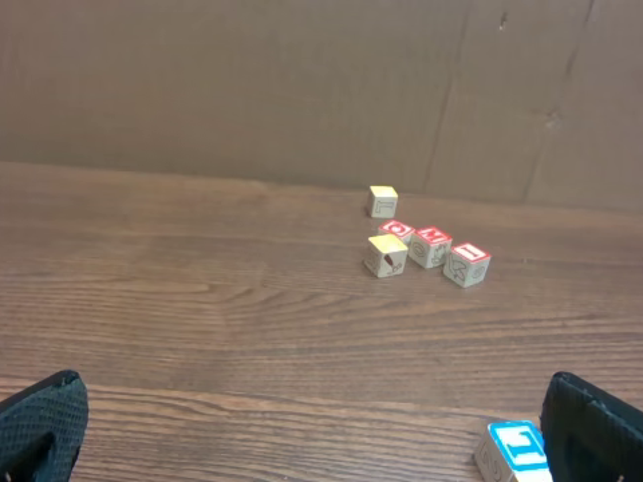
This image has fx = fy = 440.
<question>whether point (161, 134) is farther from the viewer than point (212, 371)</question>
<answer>yes</answer>
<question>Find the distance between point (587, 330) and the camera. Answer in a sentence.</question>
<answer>The depth is 0.389m.</answer>
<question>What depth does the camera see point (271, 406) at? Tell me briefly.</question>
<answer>About 0.285m from the camera.</answer>
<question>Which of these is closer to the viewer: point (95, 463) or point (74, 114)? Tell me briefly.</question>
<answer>Closer: point (95, 463)</answer>
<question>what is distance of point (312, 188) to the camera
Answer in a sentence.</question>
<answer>I'd say 0.604m.</answer>
